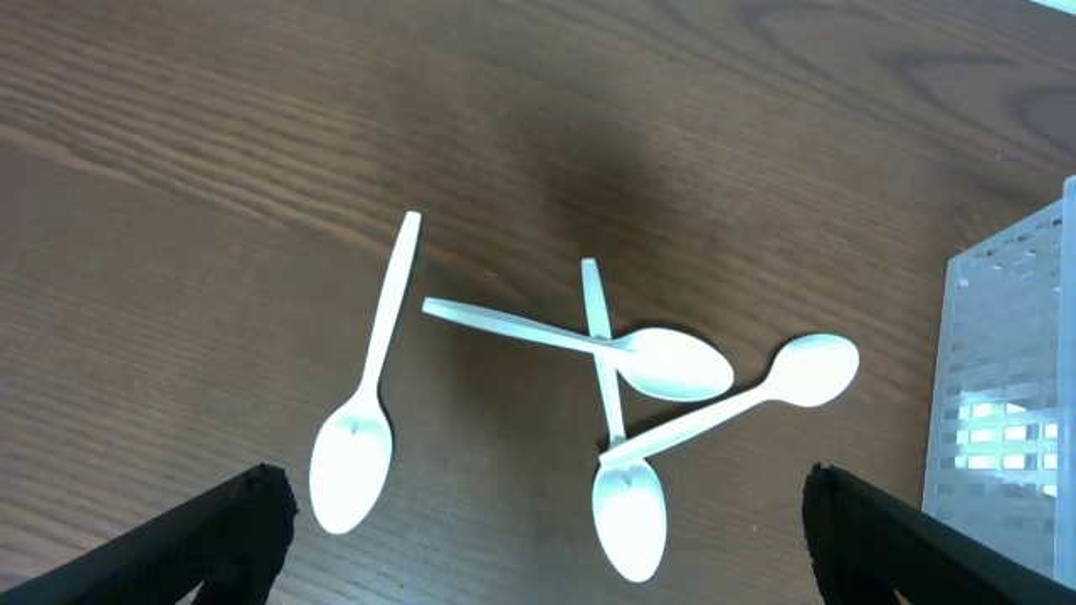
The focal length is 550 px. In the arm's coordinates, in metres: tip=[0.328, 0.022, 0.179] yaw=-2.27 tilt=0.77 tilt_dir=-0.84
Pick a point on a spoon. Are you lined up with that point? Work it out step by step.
Spoon: at (353, 444)
Spot straight below the gripper: (489, 483)
Gap right in the image ≈ -0.067 m
Gap up in the image ≈ 0.017 m
Image right, in the arm's axes = (cos(yaw), sin(yaw)) = (cos(-2.27), sin(-2.27)) = (-0.644, -0.765)
Image up, in the arm's axes = (-sin(yaw), cos(yaw)) = (0.765, -0.644)
Move = gap right × image right + gap up × image up = -0.067 × (-0.644, -0.765) + 0.017 × (0.765, -0.644) = (0.056, 0.040) m
Goal = tip + move = (0.328, 0.022) + (0.056, 0.040) = (0.384, 0.062) m
Length of the move = √(0.056² + 0.040²) = 0.069 m
Lined up (within 0.02 m)? 0.069 ≥ 0.02, so no
